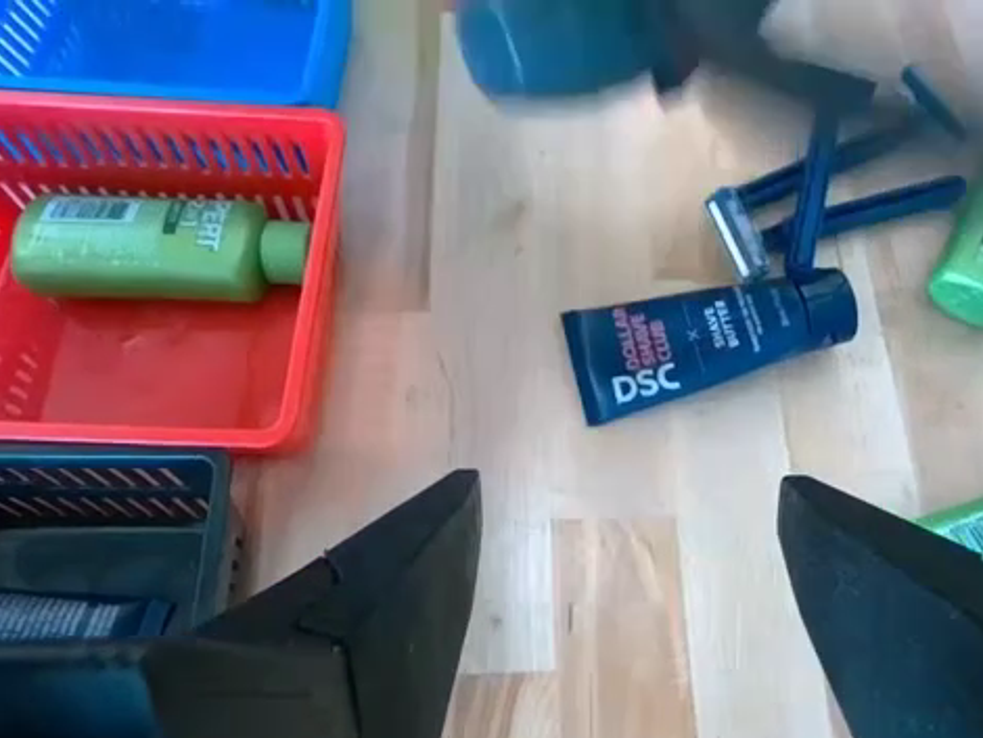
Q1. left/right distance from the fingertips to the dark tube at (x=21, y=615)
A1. 172 mm left

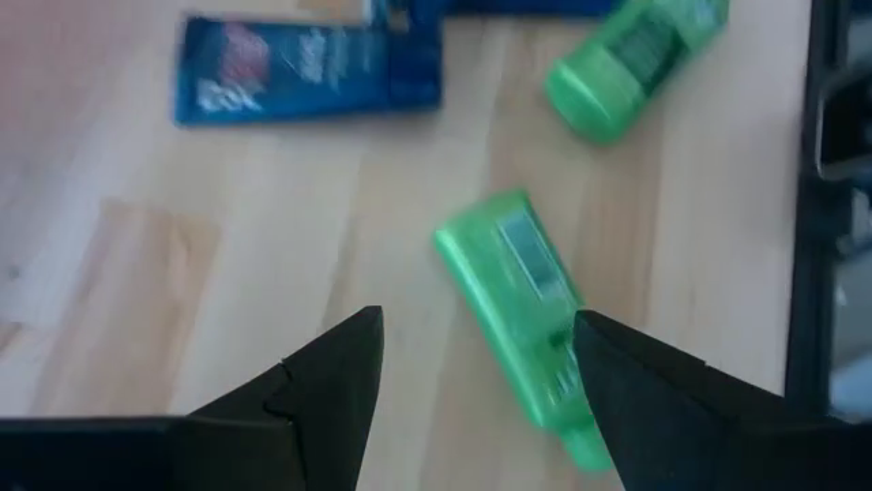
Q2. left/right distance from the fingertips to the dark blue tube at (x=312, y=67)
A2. 56 mm left

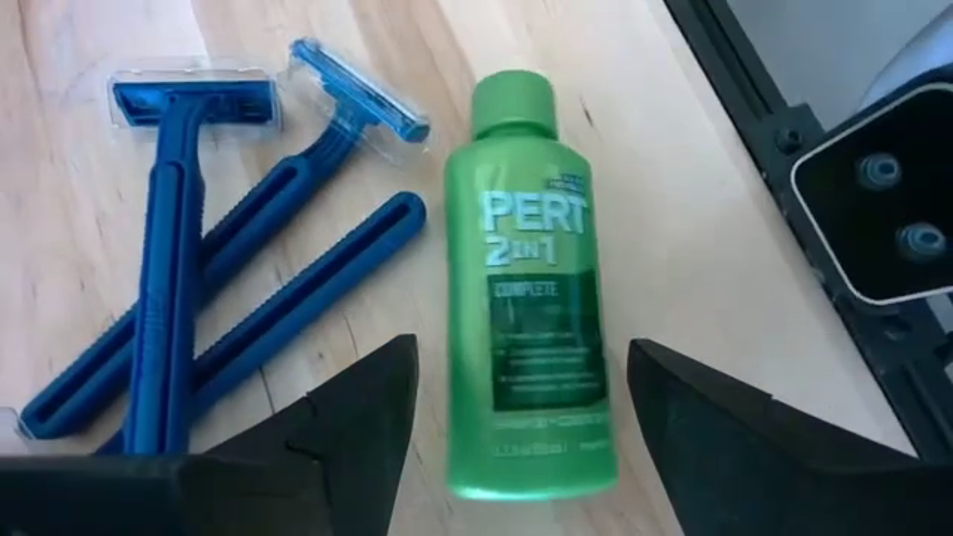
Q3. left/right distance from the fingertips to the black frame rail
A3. 78 mm right

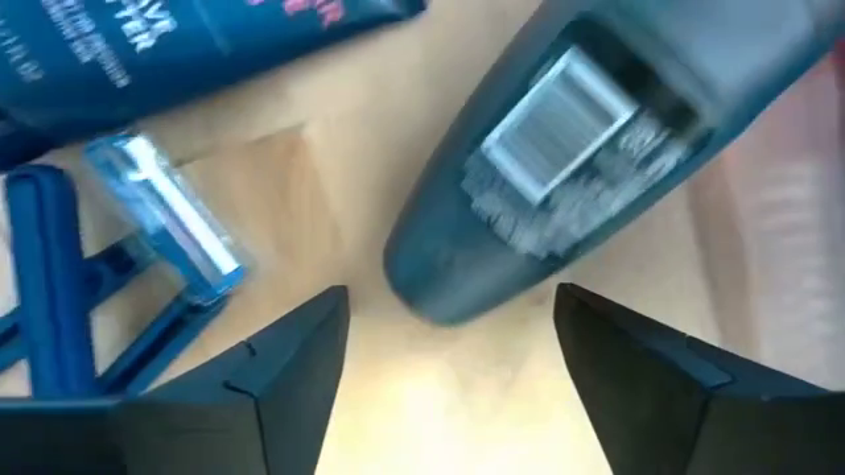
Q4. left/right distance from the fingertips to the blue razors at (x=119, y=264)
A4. 83 mm left

